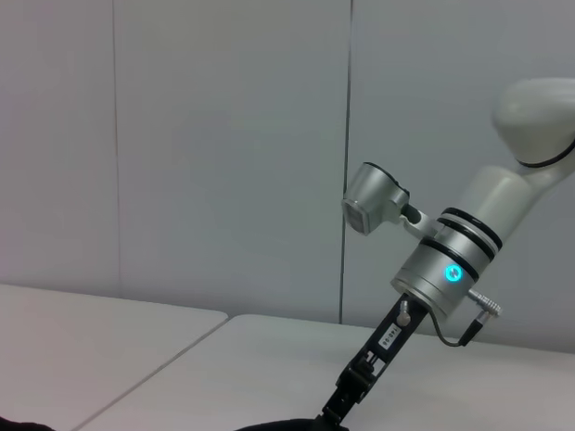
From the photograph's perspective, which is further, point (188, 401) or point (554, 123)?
point (188, 401)

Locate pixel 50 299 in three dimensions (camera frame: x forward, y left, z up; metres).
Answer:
(0.916, 0.382, -0.136)

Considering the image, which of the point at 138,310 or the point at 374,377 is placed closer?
the point at 374,377

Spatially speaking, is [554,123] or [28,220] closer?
[554,123]

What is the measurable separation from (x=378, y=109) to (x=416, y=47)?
0.307ft

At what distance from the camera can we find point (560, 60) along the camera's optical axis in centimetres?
71.8

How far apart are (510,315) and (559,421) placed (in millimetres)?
235

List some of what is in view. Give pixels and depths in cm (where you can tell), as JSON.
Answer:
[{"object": "grey wall", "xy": [180, 131], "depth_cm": 86.8}, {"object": "black cloth", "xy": [273, 429]}]

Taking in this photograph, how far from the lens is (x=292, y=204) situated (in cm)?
84.1

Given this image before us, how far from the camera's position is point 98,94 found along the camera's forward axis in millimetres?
893

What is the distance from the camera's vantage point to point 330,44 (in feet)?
2.585

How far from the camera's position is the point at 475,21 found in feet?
2.415

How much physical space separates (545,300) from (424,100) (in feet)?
1.028

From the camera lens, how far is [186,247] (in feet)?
2.948

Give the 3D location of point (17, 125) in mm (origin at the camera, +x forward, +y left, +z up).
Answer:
(940, 446, 149)

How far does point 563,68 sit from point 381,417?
1.601 feet

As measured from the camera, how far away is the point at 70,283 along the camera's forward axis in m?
0.966

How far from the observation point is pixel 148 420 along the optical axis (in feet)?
1.768
